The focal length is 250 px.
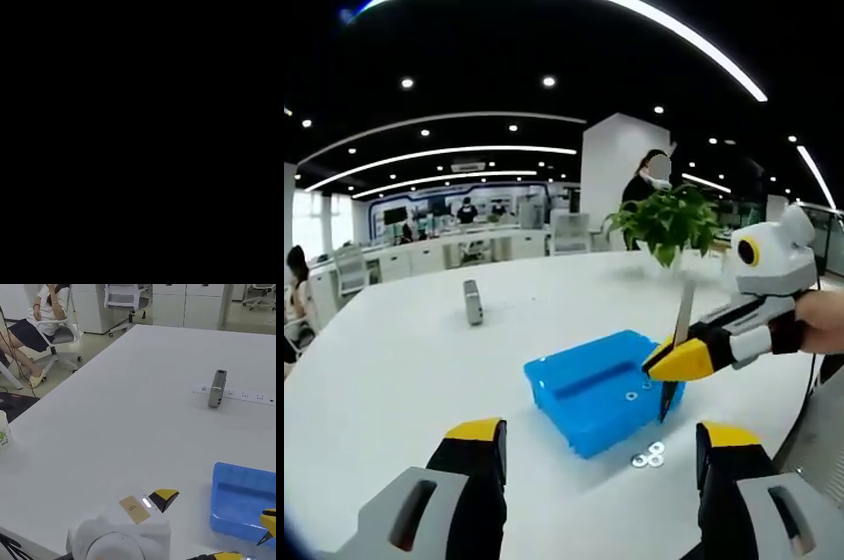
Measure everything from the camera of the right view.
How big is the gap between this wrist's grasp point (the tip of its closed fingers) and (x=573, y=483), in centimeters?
12.0

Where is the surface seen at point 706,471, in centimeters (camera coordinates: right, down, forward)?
(4.9, 7.0, 5.8)

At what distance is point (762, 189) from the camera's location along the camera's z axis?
1370mm

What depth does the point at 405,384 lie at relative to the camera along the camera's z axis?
0.289m

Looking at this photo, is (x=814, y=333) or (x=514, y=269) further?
(x=514, y=269)

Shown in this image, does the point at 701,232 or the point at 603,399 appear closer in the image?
the point at 603,399

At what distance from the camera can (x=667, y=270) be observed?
3.031 feet

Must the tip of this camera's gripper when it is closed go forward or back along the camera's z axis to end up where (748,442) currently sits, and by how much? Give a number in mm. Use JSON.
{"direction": "back", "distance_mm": 48}

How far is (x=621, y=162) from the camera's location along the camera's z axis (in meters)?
3.064

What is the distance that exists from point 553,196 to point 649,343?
5354 mm

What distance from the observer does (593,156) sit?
3.529 m

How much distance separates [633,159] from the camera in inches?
121.73

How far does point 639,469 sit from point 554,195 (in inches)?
217.19

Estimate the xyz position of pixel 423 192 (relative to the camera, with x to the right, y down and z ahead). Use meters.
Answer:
(-3.266, -2.043, 4.717)

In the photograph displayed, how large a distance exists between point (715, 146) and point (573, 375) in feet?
15.446

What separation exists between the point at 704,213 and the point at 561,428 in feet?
2.383

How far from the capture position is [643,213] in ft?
2.382

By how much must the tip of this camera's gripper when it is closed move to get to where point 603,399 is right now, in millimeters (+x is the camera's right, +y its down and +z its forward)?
(23, 72, 158)

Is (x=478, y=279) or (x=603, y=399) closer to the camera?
(x=603, y=399)

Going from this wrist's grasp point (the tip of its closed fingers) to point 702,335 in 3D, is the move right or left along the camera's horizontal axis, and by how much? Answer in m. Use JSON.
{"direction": "right", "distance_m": 0.083}

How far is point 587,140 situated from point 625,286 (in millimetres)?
3751

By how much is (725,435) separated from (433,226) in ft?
19.219

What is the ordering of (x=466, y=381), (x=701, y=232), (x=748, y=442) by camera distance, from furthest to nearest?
(x=701, y=232) → (x=466, y=381) → (x=748, y=442)

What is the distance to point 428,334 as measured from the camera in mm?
444

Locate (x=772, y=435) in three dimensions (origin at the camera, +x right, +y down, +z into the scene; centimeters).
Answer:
(22.6, 17.2, 15.7)

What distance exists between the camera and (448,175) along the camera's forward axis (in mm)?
4787

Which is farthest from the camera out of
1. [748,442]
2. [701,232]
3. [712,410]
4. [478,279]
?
[478,279]
